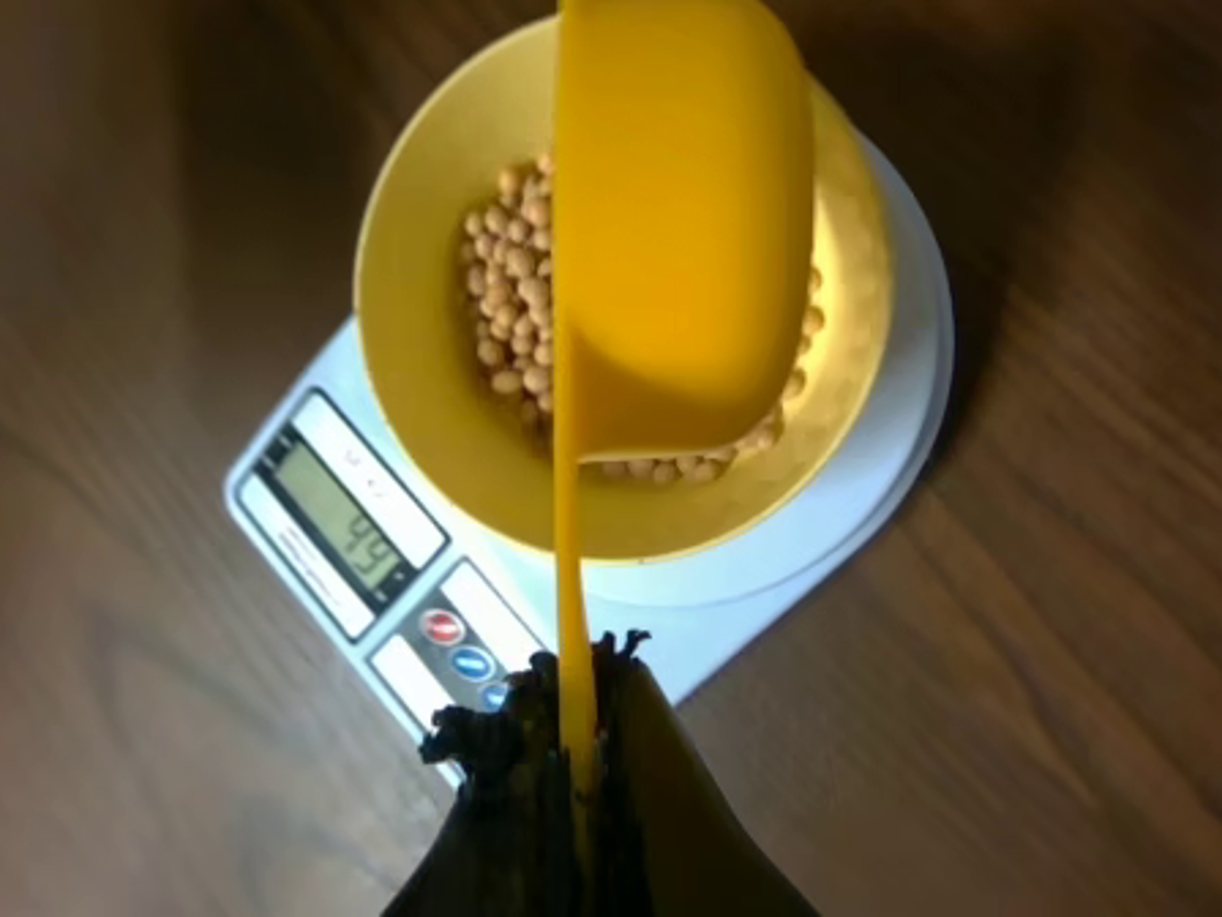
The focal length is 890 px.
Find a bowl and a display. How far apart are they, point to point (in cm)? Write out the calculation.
Bowl: at (484, 121), depth: about 21.0 cm
Display: at (312, 489), depth: about 29.0 cm
Offset in the image plane: about 11.3 cm
Depth offset = 29.0 - 21.0 = 8.0 cm
Total distance = sqrt(offset in the image plane^2 + depth offset^2) = sqrt(11.3^2 + 8.0^2) = 13.8 cm
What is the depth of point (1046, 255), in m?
0.236
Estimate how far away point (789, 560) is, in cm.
22.6
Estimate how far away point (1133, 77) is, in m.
0.228
